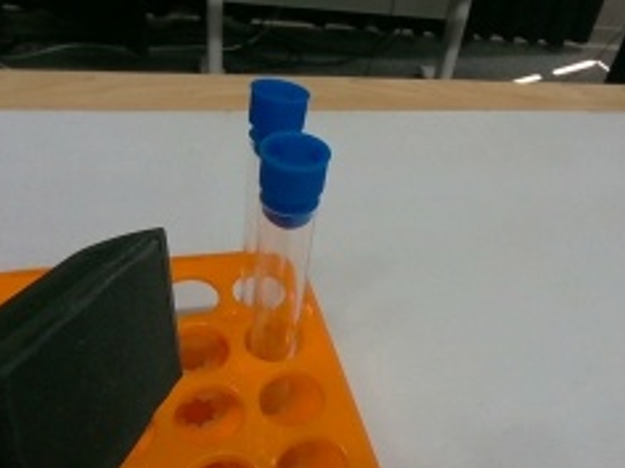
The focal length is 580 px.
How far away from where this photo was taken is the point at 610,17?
2.49 metres

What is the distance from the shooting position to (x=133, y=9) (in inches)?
61.06

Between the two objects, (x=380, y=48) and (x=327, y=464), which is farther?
(x=380, y=48)

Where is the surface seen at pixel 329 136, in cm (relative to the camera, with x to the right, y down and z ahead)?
(1.3, -6.4, 38.2)

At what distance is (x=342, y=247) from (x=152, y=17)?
202.1 centimetres

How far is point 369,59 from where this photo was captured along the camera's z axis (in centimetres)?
207.0

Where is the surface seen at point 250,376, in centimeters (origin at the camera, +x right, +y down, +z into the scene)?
(-1.7, 4.1, 17.1)

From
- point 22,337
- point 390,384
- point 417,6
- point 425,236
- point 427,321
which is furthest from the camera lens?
point 417,6

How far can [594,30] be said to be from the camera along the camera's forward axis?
2514 millimetres

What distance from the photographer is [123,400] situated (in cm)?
7.8

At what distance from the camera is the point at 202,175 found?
0.33 meters

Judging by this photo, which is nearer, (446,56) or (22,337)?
(22,337)

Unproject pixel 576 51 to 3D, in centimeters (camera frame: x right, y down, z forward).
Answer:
(121.1, -84.4, 248.9)

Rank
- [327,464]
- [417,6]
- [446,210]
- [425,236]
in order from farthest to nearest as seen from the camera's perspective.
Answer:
[417,6] → [446,210] → [425,236] → [327,464]

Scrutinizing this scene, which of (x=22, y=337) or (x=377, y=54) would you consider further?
(x=377, y=54)

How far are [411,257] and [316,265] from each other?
0.165 ft

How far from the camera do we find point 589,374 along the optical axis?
0.24 metres

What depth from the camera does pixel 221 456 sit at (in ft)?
0.50

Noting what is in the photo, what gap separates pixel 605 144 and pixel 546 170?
0.09m

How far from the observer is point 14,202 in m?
0.30

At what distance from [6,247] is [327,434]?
0.18 metres

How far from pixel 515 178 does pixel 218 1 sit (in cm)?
141.6
